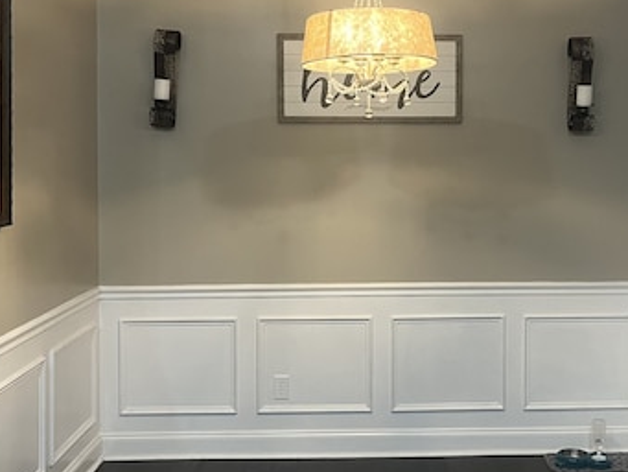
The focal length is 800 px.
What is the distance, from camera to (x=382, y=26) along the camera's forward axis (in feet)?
8.43

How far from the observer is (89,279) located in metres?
4.03

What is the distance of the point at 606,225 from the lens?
4.03 metres

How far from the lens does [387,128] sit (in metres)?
4.03

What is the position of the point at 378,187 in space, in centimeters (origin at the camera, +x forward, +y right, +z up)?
(405, 33, 25)

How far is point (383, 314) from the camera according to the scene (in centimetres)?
411

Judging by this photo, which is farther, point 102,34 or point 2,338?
point 102,34

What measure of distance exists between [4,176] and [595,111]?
276cm

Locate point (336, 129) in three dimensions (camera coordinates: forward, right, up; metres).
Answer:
(4.04, 0.11, 0.54)

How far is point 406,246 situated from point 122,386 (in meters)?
1.60

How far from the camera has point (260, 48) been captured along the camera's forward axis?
4.03 meters

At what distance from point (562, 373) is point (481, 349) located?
1.45 feet

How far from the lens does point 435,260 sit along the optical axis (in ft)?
13.4

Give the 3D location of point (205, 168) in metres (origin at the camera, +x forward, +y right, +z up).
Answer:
(4.09, -0.54, 0.34)

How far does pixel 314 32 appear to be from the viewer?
2722 millimetres

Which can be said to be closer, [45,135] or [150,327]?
[45,135]

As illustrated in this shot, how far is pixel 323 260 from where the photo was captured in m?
4.10

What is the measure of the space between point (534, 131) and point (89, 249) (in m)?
2.30

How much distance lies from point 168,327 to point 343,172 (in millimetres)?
1184

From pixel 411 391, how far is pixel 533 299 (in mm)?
786
